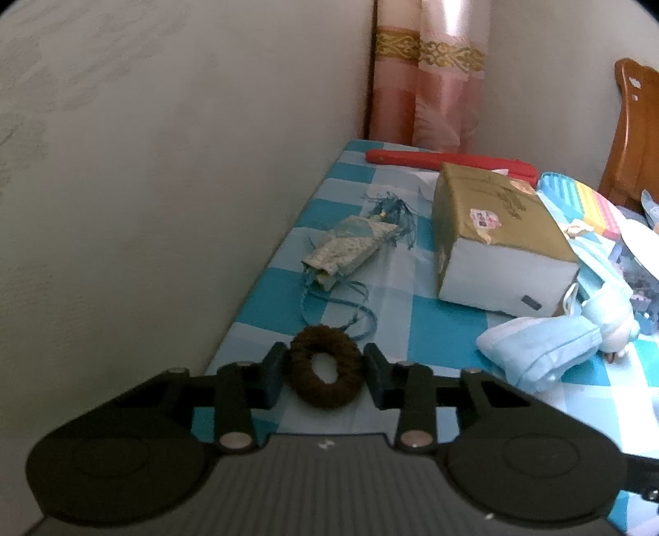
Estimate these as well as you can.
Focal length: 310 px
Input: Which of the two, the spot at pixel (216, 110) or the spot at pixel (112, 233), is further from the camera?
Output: The spot at pixel (216, 110).
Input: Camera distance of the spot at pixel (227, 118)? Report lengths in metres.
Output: 0.131 metres.
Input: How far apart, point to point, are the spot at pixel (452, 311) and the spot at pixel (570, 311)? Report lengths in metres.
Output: 0.109 metres.
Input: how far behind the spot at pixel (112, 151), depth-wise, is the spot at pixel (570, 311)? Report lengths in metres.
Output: 0.111 metres.
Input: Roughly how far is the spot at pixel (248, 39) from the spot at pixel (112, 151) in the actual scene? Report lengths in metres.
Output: 0.101 metres.
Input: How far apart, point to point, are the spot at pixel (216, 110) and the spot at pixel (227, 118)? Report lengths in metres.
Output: 0.010 metres.
